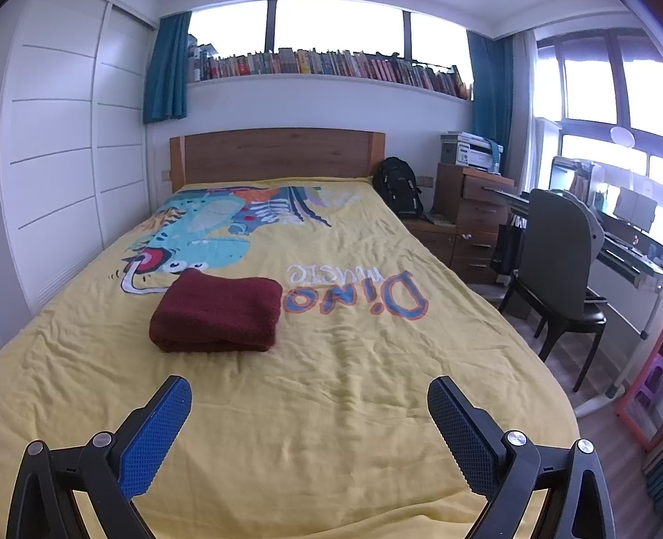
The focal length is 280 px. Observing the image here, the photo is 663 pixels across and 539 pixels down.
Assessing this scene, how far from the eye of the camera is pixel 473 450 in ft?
0.21

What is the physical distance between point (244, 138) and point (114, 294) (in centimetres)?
153.1

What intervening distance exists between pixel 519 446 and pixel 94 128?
1933 millimetres

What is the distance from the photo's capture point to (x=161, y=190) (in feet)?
6.21

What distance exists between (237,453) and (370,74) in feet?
7.38

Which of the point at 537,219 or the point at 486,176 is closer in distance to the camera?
the point at 537,219

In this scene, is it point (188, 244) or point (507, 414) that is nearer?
point (507, 414)

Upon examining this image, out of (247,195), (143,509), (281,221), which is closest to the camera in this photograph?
(143,509)

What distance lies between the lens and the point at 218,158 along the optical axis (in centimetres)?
181.4

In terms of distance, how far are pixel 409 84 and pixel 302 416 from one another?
2.24 metres

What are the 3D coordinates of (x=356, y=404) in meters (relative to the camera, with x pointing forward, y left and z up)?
(0.394, -0.041, -0.203)

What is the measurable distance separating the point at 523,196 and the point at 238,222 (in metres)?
1.62

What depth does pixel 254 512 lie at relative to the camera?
0.23 m

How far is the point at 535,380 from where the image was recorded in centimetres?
43.2

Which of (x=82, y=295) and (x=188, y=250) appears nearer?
(x=82, y=295)

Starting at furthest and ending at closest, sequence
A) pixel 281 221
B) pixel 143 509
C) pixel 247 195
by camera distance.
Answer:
pixel 247 195 → pixel 281 221 → pixel 143 509

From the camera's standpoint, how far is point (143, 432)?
0.06 metres

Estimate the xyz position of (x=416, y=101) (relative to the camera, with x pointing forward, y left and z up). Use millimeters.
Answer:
(1815, -655, 1278)

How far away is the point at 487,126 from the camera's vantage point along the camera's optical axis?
1812mm

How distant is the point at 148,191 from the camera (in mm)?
1875

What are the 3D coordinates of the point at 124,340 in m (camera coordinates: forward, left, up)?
(0.465, 0.432, -0.141)

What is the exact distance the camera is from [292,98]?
174.8 cm

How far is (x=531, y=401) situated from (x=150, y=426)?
0.56 meters
